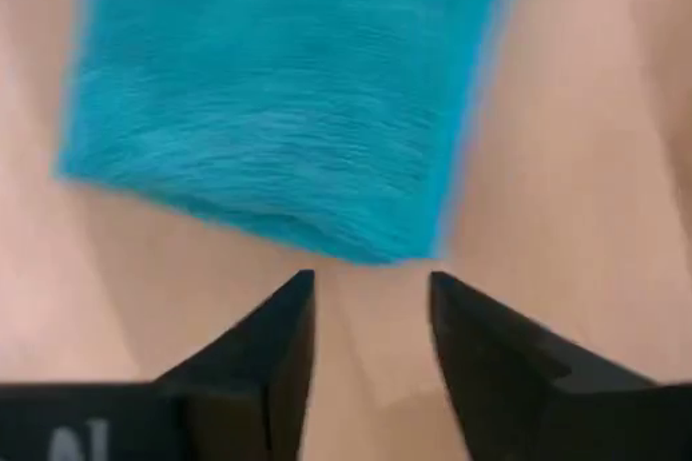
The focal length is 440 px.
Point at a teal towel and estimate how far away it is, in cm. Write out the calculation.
Pixel: (270, 94)
Edge pixels: (75, 66), (459, 126)
Size in the image = sqrt((459 - 75)^2 + (126 - 66)^2) = 389 px
Physical size: about 14.7 cm
Distance = focal length * physical size / size in the image = 440 * 14.7 / 389 = 16.6 cm
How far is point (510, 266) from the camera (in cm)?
17.8
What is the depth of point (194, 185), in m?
0.165
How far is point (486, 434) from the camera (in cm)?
7.8
